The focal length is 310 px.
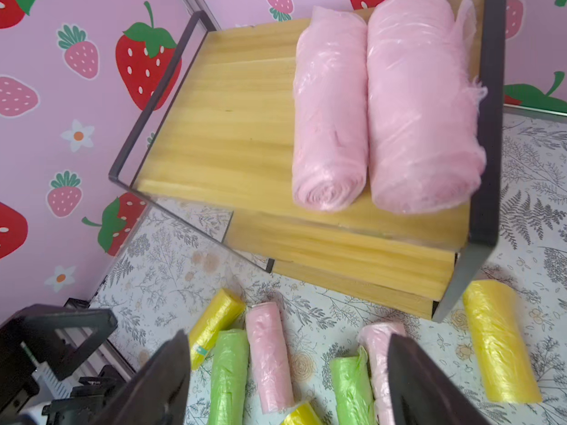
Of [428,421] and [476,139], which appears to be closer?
[428,421]

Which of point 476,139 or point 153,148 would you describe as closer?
point 476,139

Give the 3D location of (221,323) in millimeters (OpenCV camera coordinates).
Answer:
(-110, 179, 558)

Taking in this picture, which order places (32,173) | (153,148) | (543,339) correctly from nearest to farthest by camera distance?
1. (153,148)
2. (543,339)
3. (32,173)

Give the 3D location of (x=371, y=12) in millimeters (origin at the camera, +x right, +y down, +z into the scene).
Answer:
(71, -151, 234)

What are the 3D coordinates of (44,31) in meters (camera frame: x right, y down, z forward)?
(-0.439, -0.312, 0.536)

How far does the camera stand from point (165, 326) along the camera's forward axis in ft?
2.090

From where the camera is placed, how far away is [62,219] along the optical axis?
2.231 feet

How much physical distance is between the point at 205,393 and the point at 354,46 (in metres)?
0.566

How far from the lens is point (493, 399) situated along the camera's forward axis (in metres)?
0.395

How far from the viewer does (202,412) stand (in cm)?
55.1

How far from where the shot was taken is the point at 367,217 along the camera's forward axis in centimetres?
19.5

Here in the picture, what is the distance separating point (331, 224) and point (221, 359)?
400 millimetres

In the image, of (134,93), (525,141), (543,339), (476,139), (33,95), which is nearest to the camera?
(476,139)

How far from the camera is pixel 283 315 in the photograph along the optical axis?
55.9 centimetres

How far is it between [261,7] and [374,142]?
63.5cm

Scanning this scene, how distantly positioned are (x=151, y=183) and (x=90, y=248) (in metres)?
0.588

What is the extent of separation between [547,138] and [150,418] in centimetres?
65.4

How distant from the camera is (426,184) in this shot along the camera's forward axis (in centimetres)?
15.3

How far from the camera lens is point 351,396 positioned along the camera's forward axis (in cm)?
43.2

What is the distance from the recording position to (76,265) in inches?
29.24

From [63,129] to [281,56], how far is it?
0.556 meters

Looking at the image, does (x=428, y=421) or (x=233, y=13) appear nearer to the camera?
(x=428, y=421)
